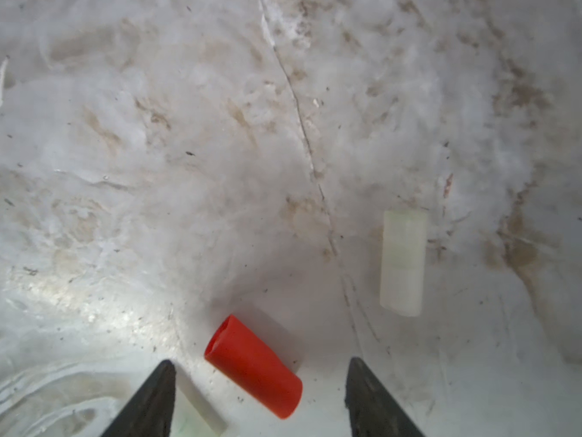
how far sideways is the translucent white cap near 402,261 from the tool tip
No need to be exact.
Roughly 6 centimetres right for the translucent white cap near 402,261.
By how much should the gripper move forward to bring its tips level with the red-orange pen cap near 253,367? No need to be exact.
That'd be 1 centimetre.
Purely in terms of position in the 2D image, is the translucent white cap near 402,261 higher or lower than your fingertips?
The translucent white cap near 402,261 is higher in the 2D image.
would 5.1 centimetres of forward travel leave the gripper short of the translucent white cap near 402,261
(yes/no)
No.
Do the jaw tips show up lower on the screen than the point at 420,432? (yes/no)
No.
